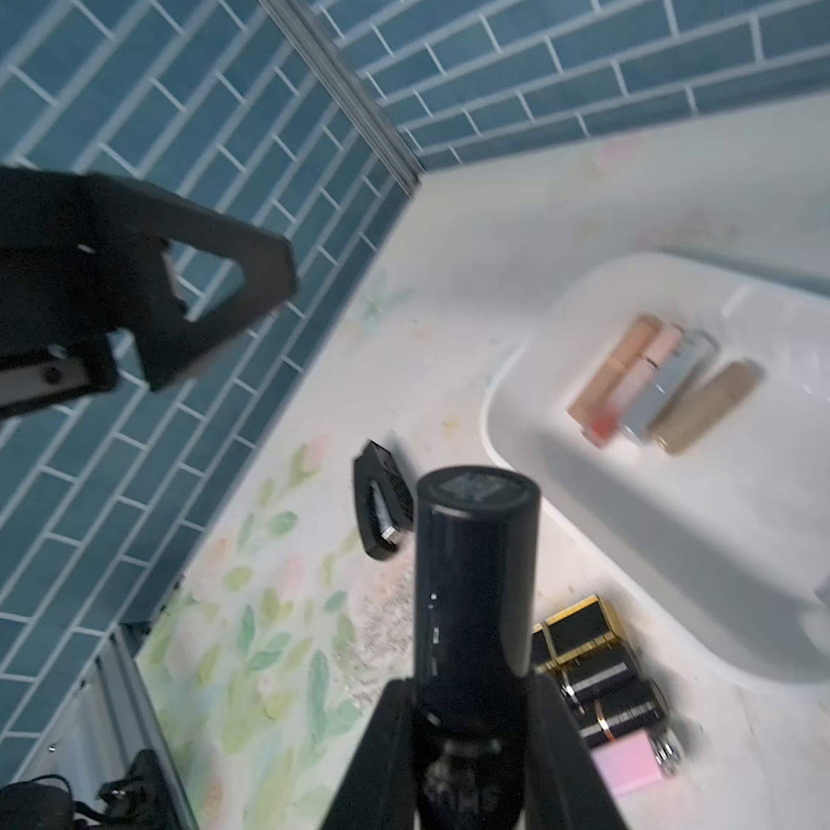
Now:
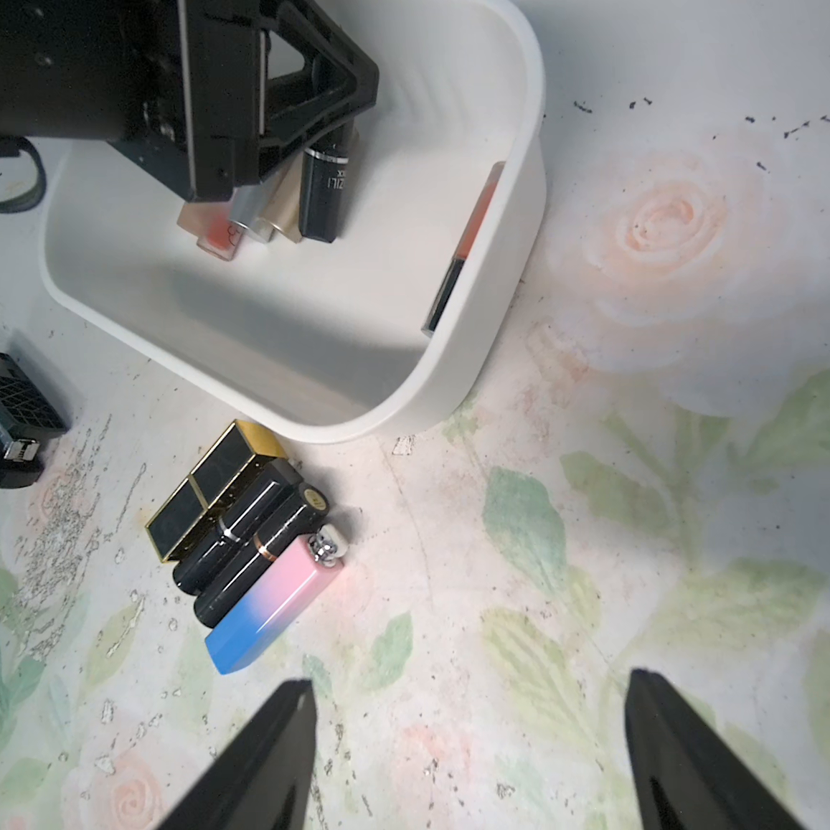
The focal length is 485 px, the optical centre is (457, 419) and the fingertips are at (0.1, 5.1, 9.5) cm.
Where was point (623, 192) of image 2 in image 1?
out of view
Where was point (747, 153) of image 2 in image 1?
out of view
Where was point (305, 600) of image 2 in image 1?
[631, 791]
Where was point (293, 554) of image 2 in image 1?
[637, 745]
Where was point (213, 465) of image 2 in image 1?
[569, 626]
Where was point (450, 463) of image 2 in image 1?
[818, 729]
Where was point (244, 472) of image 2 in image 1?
[600, 646]
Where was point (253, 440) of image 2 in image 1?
[609, 618]
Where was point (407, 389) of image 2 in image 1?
out of view
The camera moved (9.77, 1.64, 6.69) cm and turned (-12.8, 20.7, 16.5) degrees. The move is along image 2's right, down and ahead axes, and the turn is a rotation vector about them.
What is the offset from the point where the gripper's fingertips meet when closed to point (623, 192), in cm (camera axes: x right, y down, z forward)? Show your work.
In image 1: out of view, so can't triangulate
Depth by eye ≈ 20.9 cm
Right of the camera ≈ 7.2 cm
Down from the camera ≈ -9.1 cm
From the fingertips = (right, down, depth) - fingertips = (7.2, -9.1, 20.9) - (0.1, 5.1, 9.5) = (7.1, -14.2, 11.4) cm
Between the fingers? no
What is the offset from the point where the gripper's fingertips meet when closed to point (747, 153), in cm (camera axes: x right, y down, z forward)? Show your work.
In image 1: out of view, so can't triangulate
Depth by eye ≈ 19.4 cm
Right of the camera ≈ 11.6 cm
Down from the camera ≈ -10.0 cm
From the fingertips = (right, down, depth) - fingertips = (11.6, -10.0, 19.4) - (0.1, 5.1, 9.5) = (11.5, -15.1, 9.9) cm
Between the fingers? no
